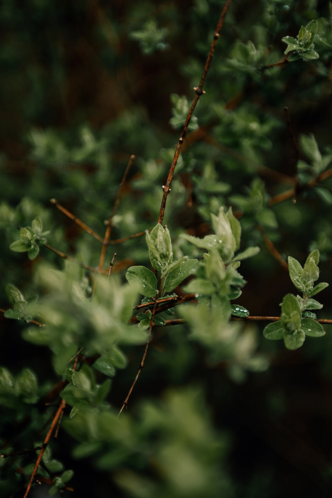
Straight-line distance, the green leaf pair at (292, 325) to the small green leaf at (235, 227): 6.4 centimeters.
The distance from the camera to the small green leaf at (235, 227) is 19.8 centimeters.
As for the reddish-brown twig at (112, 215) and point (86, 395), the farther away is the reddish-brown twig at (112, 215).
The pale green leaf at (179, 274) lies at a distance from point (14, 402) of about 14.9 centimeters.
